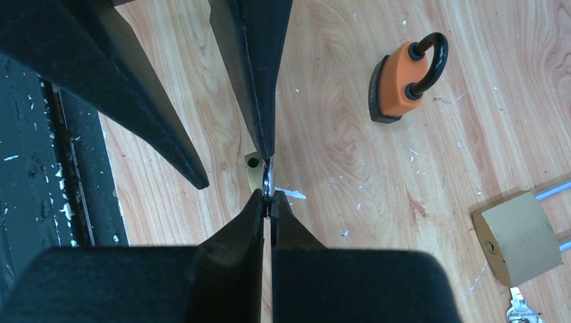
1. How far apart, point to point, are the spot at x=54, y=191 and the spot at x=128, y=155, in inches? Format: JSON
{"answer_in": 2}
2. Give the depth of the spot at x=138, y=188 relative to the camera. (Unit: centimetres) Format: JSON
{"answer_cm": 20}
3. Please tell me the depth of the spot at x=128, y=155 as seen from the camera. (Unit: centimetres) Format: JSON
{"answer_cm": 20}
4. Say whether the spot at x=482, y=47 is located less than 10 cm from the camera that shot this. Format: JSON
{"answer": false}
